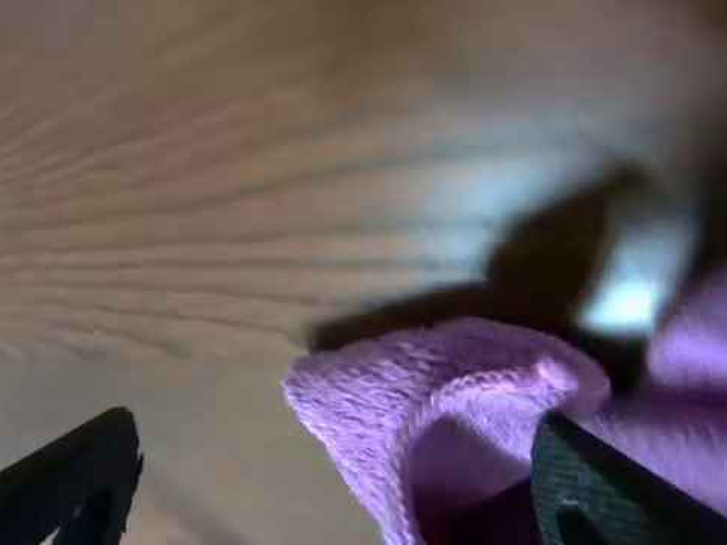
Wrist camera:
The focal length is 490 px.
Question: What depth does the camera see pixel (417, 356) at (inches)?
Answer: about 4.9in

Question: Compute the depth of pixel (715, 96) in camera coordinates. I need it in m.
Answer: about 0.087m

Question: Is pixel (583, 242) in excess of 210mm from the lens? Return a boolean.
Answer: false

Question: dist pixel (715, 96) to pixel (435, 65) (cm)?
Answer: about 5.0cm

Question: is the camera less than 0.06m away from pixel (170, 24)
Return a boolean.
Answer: false

